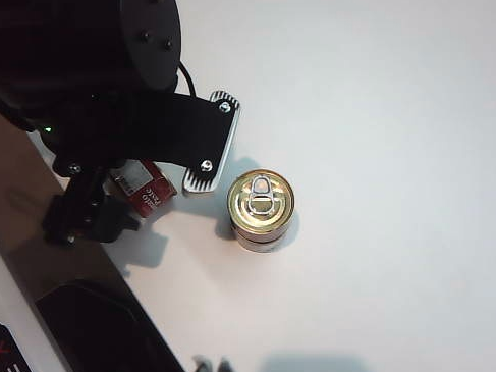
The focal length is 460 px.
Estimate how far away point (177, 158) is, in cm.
29.1
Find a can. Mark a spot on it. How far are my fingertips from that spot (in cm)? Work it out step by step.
Where the fingertips would meet: pixel (217, 369), depth: about 9.6 cm
Can: pixel (260, 196), depth: about 36.8 cm
Ahead = object depth - fingertip depth = 36.8 - 9.6 = 27.2 cm
Right of the fingertips: about 0.9 cm
Down from the fingertips: about -3.1 cm
Total distance = sqrt(ahead^2 + right^2 + down^2) = sqrt(27.2^2 + 0.9^2 + (-3.1)^2) = 27.4 cm
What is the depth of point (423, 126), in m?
0.473
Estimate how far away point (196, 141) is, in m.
0.292
